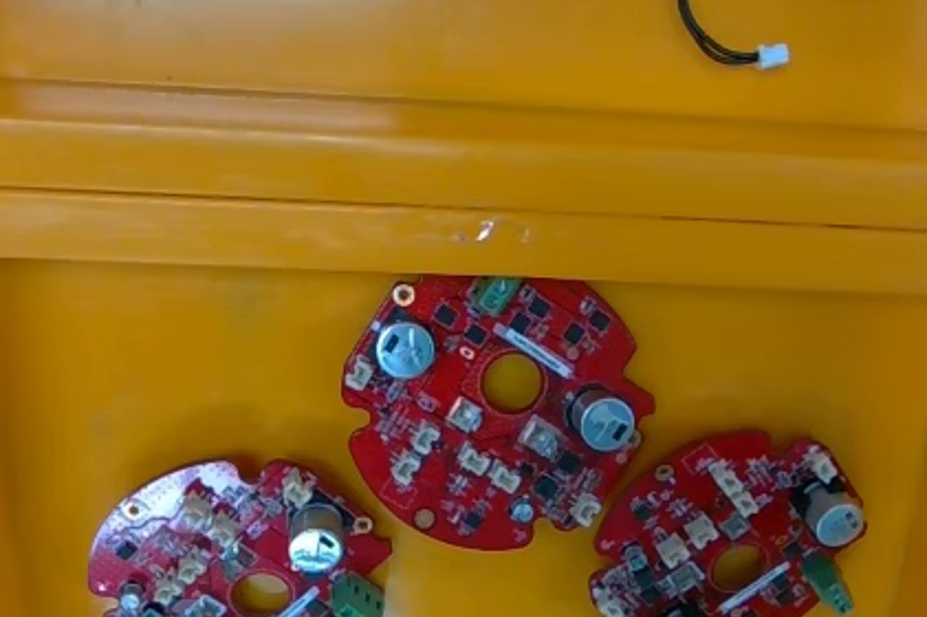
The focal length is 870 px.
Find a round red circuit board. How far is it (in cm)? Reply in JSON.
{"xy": [670, 547], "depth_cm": 27.8}
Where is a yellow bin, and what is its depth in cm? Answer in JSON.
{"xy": [263, 18], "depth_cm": 23.5}
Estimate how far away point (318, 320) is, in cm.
26.1
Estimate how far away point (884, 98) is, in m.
0.251
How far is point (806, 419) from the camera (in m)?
0.282
